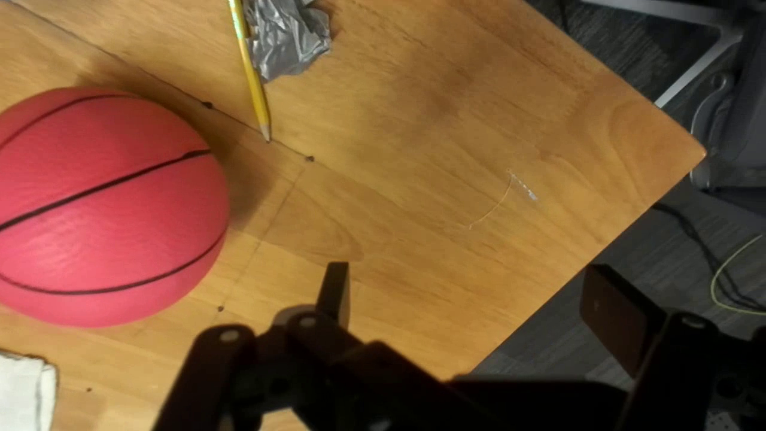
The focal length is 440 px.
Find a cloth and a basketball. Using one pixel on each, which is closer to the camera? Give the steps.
Cloth: pixel (27, 375), depth: about 37.8 cm
Basketball: pixel (115, 196), depth: about 18.9 cm
Comparison: 18.9 < 37.8
Closer: basketball
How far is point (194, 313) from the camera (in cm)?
35.8
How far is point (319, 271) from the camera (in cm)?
34.1
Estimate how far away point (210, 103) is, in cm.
26.5
